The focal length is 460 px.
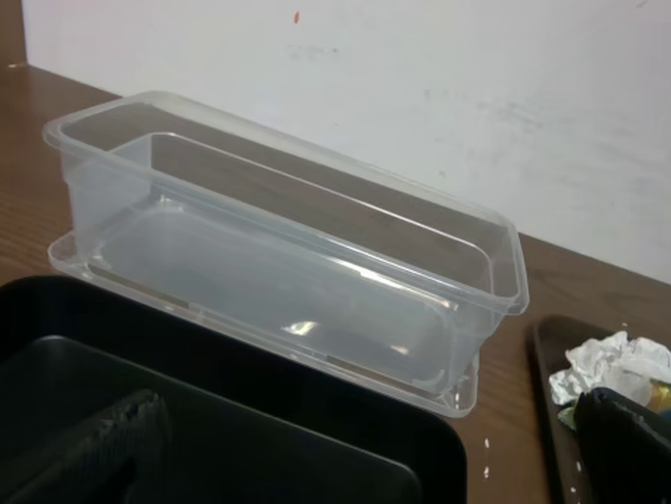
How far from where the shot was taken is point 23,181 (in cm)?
42.3

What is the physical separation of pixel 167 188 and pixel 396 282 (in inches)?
6.14

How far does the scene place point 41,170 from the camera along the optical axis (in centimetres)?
44.5

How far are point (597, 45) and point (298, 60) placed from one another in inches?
13.55

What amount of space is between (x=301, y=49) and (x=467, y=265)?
1.114ft

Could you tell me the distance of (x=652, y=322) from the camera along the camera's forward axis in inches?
19.37

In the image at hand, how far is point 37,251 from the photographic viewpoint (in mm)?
355

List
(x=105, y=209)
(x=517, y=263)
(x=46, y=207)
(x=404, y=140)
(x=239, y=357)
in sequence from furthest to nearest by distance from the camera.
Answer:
(x=404, y=140)
(x=46, y=207)
(x=105, y=209)
(x=517, y=263)
(x=239, y=357)

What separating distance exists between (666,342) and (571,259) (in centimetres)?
15.1

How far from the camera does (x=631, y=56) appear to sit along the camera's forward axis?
0.478 meters

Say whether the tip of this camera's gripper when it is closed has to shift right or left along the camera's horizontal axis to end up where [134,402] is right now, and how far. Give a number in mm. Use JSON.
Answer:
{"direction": "left", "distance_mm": 45}

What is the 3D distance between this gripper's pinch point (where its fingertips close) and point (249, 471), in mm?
184

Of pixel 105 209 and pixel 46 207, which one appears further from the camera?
pixel 46 207

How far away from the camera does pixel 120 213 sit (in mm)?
339

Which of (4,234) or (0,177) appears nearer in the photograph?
(4,234)

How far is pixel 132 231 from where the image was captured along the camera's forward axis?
0.345 meters

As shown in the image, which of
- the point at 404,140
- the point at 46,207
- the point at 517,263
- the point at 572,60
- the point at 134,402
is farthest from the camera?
the point at 404,140

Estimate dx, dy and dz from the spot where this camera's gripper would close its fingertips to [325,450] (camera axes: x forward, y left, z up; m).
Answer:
(0.174, 0.012, -0.083)

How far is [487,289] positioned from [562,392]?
0.103 metres

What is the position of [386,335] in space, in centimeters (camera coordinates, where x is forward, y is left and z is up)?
(31.8, -3.6, -5.9)

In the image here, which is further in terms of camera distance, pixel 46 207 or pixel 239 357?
pixel 46 207

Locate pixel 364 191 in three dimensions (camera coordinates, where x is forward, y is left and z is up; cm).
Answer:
(39.6, -2.6, 5.3)

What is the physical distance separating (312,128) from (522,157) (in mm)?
271

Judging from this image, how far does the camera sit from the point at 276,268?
0.313 metres

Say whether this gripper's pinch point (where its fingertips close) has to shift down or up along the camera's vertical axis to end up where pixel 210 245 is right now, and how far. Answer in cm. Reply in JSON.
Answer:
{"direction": "up", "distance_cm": 3.8}

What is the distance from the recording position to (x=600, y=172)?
545 millimetres

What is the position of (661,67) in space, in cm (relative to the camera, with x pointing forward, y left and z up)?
(47.6, -36.5, 20.6)
